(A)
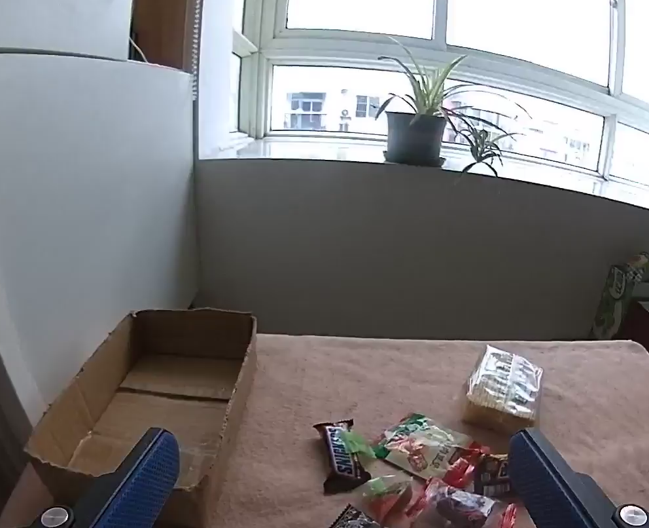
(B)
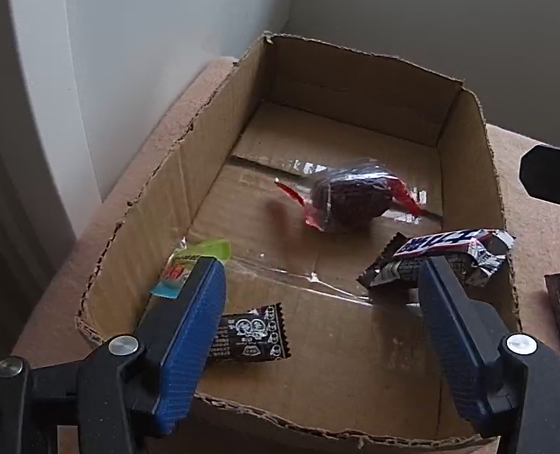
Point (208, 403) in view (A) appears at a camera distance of 391 mm.
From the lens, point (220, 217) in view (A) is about 900 mm away.
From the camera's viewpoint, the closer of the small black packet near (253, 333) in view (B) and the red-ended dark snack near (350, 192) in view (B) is the small black packet.
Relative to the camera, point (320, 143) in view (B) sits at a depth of 297 mm.
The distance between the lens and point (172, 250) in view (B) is 216 mm.
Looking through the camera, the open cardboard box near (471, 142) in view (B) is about 251 mm away.
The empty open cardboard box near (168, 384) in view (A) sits 412 mm from the camera.
